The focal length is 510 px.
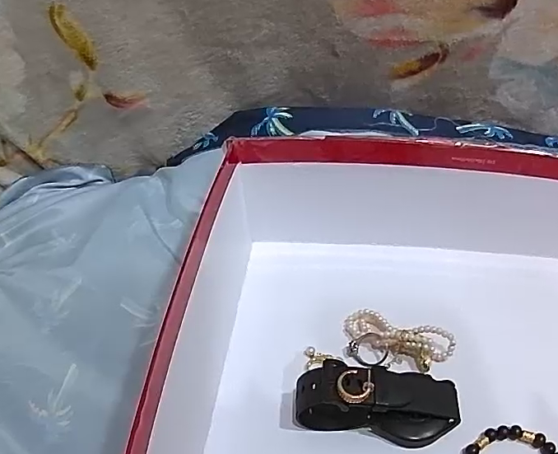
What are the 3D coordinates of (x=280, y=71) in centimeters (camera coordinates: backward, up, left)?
(-43.4, 13.8, -0.4)

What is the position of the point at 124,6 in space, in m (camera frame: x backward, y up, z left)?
(-0.380, 0.189, 0.119)

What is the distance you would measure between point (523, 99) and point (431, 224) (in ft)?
0.605

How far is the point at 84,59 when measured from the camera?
416 mm

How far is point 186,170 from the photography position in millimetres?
443

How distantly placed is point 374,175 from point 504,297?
4.90 inches

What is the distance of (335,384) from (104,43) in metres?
0.339

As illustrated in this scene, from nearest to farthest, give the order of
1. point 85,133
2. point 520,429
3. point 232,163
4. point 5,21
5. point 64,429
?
point 520,429
point 64,429
point 232,163
point 5,21
point 85,133

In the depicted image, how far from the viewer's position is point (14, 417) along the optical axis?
0.279 meters

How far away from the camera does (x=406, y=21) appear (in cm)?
38.5

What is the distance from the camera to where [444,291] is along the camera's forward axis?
341mm

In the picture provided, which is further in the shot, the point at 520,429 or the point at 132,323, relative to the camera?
the point at 132,323

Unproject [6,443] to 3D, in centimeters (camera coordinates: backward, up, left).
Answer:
(-26.2, -12.9, 17.0)

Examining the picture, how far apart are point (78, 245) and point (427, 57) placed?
336mm

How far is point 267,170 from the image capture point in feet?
1.145

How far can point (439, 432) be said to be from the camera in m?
0.250

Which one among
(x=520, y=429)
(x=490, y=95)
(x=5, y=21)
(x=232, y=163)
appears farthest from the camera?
(x=490, y=95)

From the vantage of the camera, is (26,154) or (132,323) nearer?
(132,323)

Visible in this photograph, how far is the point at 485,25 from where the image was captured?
1.244ft

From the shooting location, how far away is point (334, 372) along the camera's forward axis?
10.05 inches

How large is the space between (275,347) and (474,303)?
142 mm

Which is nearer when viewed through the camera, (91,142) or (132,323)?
(132,323)

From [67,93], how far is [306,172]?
0.252 metres
